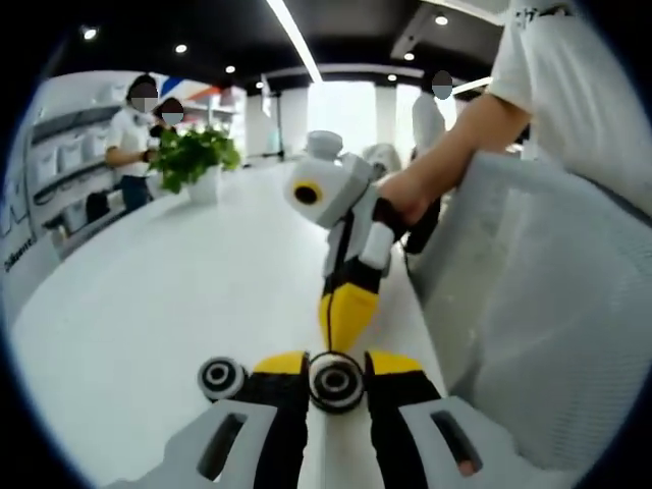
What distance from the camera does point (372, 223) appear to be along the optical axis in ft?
0.526

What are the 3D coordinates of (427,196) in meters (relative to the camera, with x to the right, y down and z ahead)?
(0.111, -0.063, 0.232)

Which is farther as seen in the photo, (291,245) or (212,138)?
(212,138)

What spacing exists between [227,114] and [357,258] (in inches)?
180.36

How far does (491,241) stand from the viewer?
0.177 meters

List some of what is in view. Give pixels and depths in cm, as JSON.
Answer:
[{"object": "small metal wheel", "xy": [335, 383], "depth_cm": 13.3}, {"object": "potted green plant", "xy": [189, 157], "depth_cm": 55.9}]

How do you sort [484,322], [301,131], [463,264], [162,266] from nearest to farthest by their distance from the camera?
[484,322], [463,264], [162,266], [301,131]

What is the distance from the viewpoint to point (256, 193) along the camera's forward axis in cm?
75.0

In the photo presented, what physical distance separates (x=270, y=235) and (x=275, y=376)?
34.9 centimetres

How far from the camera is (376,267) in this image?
0.155 metres

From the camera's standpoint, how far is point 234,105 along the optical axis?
331.5 cm

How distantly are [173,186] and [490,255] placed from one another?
851 mm

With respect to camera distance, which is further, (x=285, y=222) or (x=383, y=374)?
(x=285, y=222)

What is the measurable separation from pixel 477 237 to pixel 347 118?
17.002 feet

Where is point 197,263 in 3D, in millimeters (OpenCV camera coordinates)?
(-230, 22, 317)

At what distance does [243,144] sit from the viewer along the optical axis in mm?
4185

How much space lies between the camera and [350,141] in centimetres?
461.1

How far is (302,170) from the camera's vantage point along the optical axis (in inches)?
7.21
